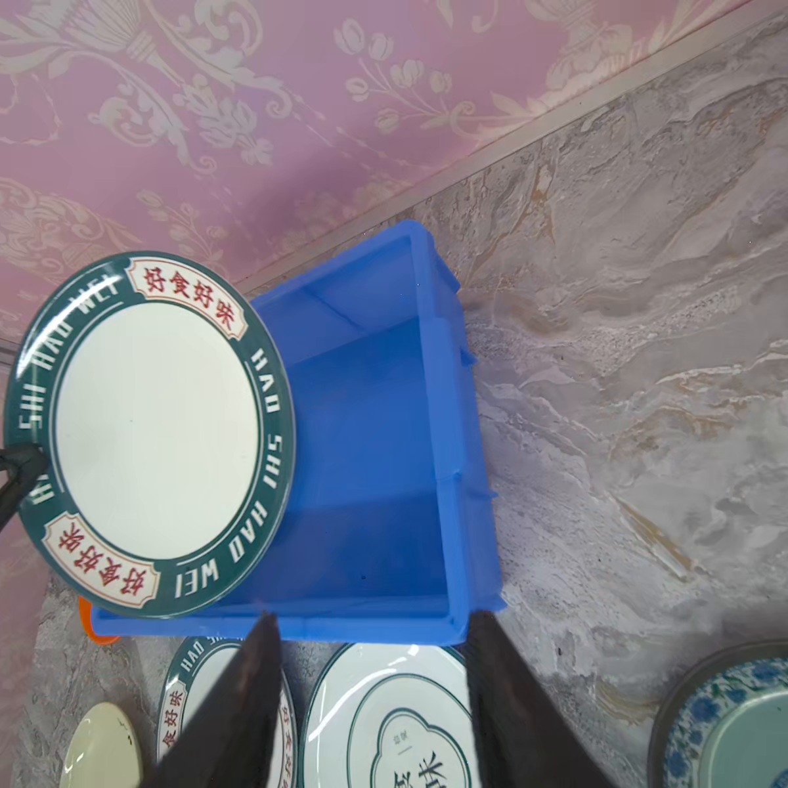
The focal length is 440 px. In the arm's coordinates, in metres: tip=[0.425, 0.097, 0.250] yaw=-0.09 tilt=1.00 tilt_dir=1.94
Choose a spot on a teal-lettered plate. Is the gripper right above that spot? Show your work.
Teal-lettered plate: at (146, 395)
Where the gripper would land: (581, 596)
Offset right in the image: about -0.176 m
Offset up in the image: about 0.101 m
Image right, in the arm's axes = (cos(yaw), sin(yaw)) = (cos(-0.09), sin(-0.09)) = (0.996, -0.090)
Image up, in the arm's axes = (-sin(yaw), cos(yaw)) = (0.090, 0.996)
Move = offset right * image right + offset up * image up = -0.176 * (0.996, -0.090) + 0.101 * (0.090, 0.996) = (-0.166, 0.116) m
Goal = tip + move = (0.425, 0.097) + (-0.166, 0.116) = (0.259, 0.213) m
Distance to move = sqrt((-0.166)^2 + 0.116^2) = 0.203 m
Lined up (within 0.02 m)? 0.203 >= 0.02, so no
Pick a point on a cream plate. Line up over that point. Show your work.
Cream plate: at (387, 734)
Where the gripper would land: (581, 596)
Offset right in the image: about -0.146 m
Offset up in the image: about -0.088 m
Image right, in the arm's axes = (cos(yaw), sin(yaw)) = (cos(-0.09), sin(-0.09)) = (0.996, -0.090)
Image up, in the arm's axes = (-sin(yaw), cos(yaw)) = (0.090, 0.996)
Move = offset right * image right + offset up * image up = -0.146 * (0.996, -0.090) + (-0.088) * (0.090, 0.996) = (-0.153, -0.075) m
Goal = tip + move = (0.425, 0.097) + (-0.153, -0.075) = (0.272, 0.022) m
Distance to move = sqrt((-0.153)^2 + (-0.075)^2) = 0.170 m
Lined up already (within 0.02 m)? 0.170 >= 0.02, so no
